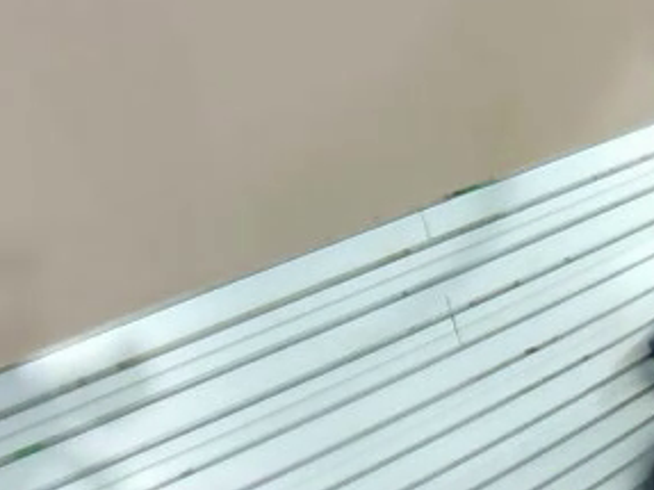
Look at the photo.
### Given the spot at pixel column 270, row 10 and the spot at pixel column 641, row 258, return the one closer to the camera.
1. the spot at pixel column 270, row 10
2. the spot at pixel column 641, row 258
1

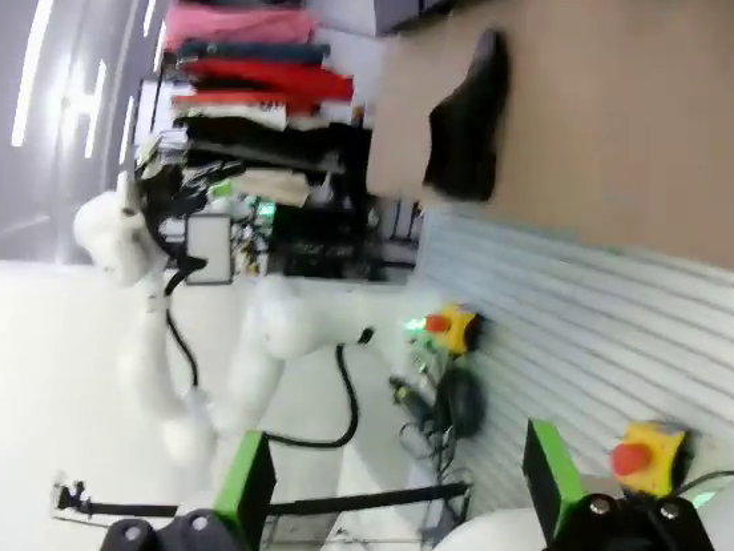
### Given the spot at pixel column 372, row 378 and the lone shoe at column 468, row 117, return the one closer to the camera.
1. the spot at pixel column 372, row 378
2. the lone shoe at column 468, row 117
2

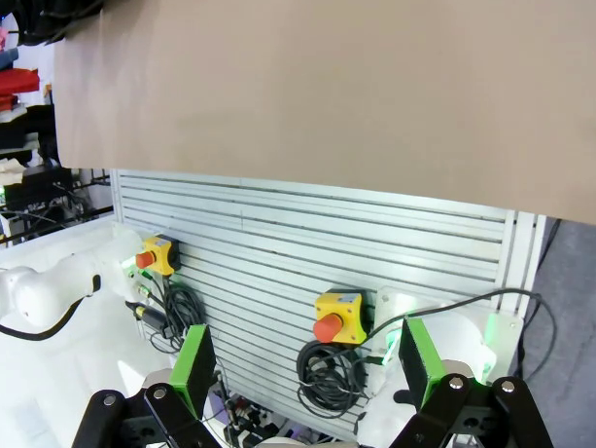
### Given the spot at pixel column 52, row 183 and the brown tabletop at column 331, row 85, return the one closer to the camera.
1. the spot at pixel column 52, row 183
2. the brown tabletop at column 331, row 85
2

